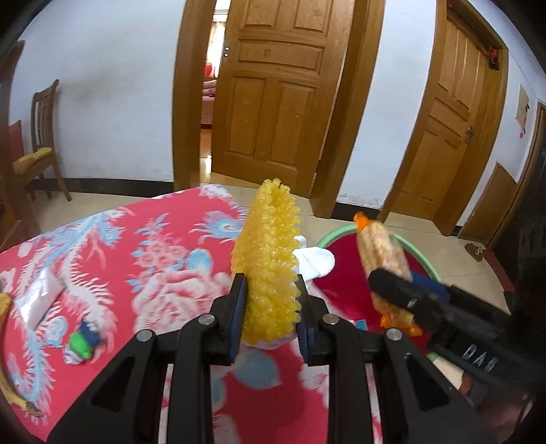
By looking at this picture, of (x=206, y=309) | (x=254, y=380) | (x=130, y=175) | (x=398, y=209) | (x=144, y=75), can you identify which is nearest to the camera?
(x=254, y=380)

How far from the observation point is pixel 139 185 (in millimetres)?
1137

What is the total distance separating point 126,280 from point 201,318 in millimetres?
156

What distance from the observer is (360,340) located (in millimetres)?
64

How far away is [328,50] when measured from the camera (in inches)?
33.91

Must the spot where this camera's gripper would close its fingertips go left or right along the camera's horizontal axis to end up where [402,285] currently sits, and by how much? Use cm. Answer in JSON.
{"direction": "right", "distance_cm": 8.1}

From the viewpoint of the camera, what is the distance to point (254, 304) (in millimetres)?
93

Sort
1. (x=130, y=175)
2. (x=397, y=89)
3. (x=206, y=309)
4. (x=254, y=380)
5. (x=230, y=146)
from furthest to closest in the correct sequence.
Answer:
(x=230, y=146)
(x=130, y=175)
(x=397, y=89)
(x=206, y=309)
(x=254, y=380)

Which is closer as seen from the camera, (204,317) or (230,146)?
(204,317)

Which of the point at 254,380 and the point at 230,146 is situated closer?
the point at 254,380

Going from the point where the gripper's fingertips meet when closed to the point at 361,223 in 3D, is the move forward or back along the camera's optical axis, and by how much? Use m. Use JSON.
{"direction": "forward", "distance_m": 0.027}

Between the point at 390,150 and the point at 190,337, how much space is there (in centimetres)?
130.2

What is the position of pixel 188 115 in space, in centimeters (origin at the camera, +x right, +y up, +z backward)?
(-42.9, 57.7, -92.9)

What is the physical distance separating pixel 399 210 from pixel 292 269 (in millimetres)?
1806

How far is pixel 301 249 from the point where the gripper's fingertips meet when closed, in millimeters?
31

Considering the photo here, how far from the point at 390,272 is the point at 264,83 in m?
1.346

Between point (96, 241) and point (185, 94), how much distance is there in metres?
0.938

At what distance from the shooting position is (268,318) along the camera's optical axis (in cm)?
8.6

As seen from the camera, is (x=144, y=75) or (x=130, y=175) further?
(x=130, y=175)

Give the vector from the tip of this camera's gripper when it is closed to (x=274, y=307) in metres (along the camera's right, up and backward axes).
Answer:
(0.002, -0.001, 0.042)

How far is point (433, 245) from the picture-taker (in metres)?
1.291

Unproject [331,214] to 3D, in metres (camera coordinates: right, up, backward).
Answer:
(0.388, 0.072, -1.300)

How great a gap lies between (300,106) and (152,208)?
1.165 metres

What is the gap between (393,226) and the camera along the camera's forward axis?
1373 mm

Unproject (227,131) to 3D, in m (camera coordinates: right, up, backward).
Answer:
(-0.306, 0.665, -1.349)

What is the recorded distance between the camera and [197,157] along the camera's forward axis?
1.240 metres

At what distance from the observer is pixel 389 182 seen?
1.161m
